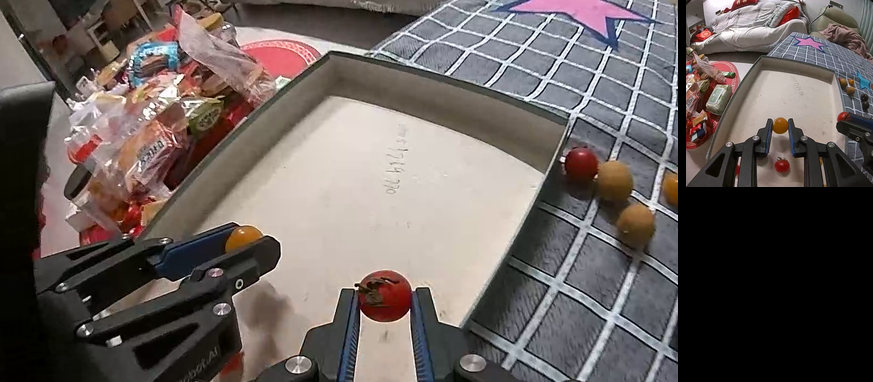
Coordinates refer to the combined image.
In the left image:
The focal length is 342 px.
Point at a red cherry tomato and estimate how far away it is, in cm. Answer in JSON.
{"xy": [386, 295], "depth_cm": 11.3}
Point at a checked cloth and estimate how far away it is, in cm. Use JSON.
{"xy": [640, 102], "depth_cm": 22.0}
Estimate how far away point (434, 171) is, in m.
0.220
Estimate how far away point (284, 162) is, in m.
0.255
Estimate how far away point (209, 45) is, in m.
0.534
